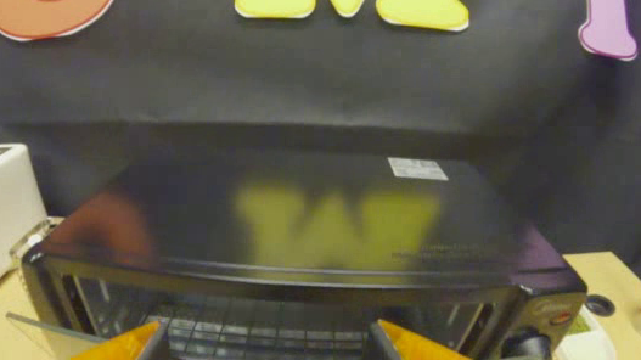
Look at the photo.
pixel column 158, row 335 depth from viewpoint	5.1 inches
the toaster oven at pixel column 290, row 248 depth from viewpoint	8.7 inches
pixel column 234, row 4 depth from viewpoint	20.4 inches
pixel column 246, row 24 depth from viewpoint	20.9 inches
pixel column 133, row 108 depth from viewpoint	21.4 inches
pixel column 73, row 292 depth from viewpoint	7.9 inches
